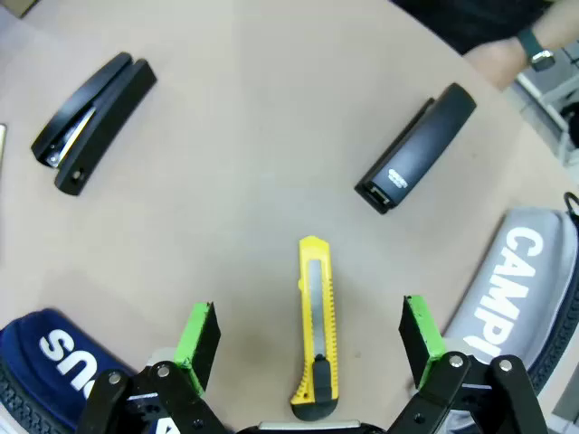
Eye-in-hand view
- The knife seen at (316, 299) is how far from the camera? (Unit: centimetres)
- approx. 24.5cm
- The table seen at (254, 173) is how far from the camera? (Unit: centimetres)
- approx. 25.1cm
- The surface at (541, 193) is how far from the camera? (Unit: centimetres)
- approx. 28.4cm
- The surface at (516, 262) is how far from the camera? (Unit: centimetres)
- approx. 24.4cm
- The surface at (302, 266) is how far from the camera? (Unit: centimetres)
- approx. 24.5cm
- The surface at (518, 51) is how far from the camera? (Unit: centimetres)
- approx. 31.9cm
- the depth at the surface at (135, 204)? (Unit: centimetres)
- approx. 23.7cm
